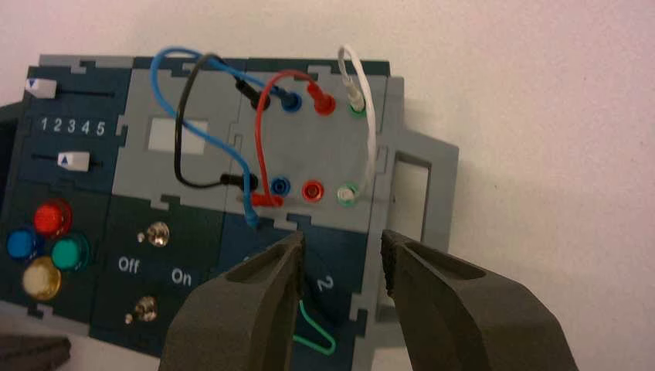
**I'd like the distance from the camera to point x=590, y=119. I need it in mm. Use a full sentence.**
The distance between the lens and point x=590, y=119 is 255 millimeters.

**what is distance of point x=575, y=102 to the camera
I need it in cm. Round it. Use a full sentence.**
The z-distance from the camera to point x=575, y=102 is 26 centimeters.

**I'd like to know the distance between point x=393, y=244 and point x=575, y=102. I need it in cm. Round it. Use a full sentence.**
The Euclidean distance from point x=393, y=244 to point x=575, y=102 measures 24 centimeters.

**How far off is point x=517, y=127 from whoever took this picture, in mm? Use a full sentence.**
The range from the camera to point x=517, y=127 is 267 millimeters.

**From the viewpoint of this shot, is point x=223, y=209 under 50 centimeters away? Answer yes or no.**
Yes.

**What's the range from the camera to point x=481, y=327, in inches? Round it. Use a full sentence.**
The camera sees point x=481, y=327 at a depth of 3 inches.

